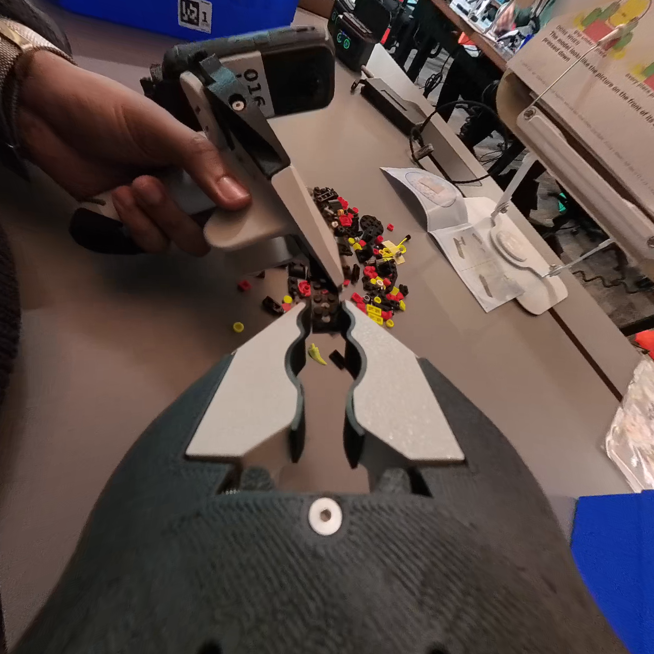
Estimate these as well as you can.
Between the plastic bag @ x=637, y=424 and the black studded lego assembly @ x=324, y=316, the nearer to the camera turns out to be the black studded lego assembly.
The Euclidean distance from the open instruction booklet @ x=470, y=247 to the plastic bag @ x=637, y=424 measures 32.1 cm.
In camera coordinates, the open instruction booklet @ x=470, y=247 has a depth of 40.1 cm.
The depth offset of the point at x=376, y=26 relative to the point at x=613, y=103 is 24.2 cm.
The point at x=440, y=266 sits 35.8 cm from the camera.
The distance from the camera to the point at x=492, y=428 comes out to 7.0 cm.
Taking depth into account, the black studded lego assembly @ x=324, y=316 and the point at x=197, y=342 are 10.5 cm apart.
Seen from the camera, of the point at x=607, y=305 and the point at x=197, y=342 the further one is the point at x=607, y=305.
